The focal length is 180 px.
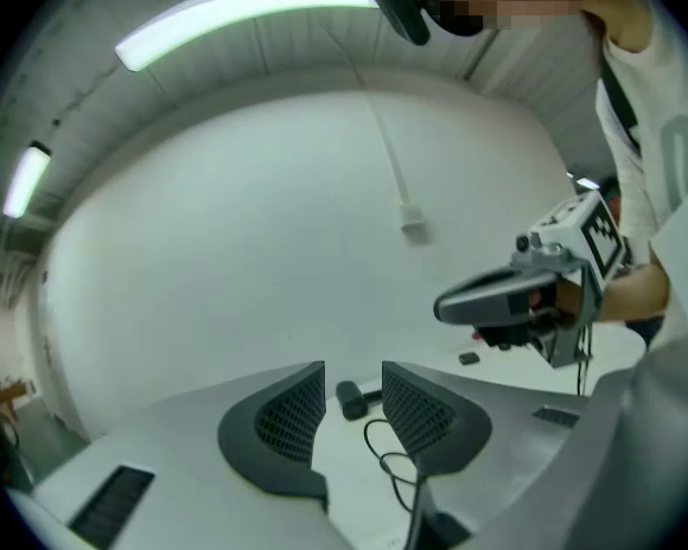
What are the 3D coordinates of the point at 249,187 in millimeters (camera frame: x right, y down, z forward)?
(-395, -360, 664)

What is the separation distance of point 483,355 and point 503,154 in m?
1.242

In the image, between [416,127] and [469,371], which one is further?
[416,127]

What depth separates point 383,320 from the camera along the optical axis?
631mm

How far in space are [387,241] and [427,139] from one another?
2.077 ft

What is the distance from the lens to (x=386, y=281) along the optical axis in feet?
2.116

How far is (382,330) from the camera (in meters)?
0.628

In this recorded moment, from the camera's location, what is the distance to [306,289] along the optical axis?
2.069ft

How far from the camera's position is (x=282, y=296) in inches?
24.62

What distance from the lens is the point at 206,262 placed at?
0.626 metres

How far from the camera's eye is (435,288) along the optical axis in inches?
25.65

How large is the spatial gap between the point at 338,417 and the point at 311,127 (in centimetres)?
114.6

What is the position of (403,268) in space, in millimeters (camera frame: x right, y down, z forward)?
(226, -25, 652)

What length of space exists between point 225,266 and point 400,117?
1.095 m

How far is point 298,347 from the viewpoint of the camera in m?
0.612

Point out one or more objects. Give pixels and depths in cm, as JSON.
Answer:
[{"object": "hair dryer", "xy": [351, 400], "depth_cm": 40.6}, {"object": "white wall", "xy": [252, 234], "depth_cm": 64.4}]

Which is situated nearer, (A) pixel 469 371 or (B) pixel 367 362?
(A) pixel 469 371
